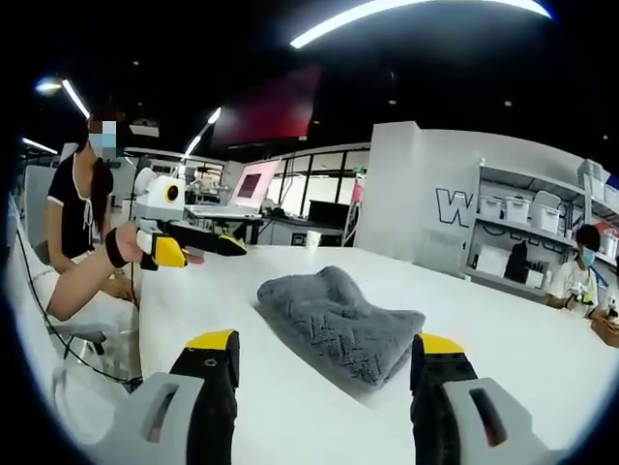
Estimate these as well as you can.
the point at (473, 197) depth = 2.07 metres
the point at (430, 139) camera depth = 2.43 metres
the point at (409, 148) depth (from camera) = 2.43 metres
farther from lens, the point at (155, 201) or the point at (330, 181) = the point at (330, 181)
